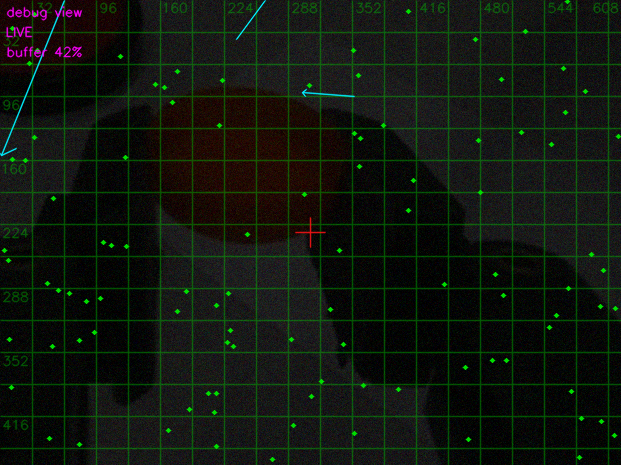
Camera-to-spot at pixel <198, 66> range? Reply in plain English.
22 cm.

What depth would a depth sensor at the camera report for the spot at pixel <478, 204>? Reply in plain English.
Maybe 20 cm.

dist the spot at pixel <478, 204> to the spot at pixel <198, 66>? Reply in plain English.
I'd say 10 cm.

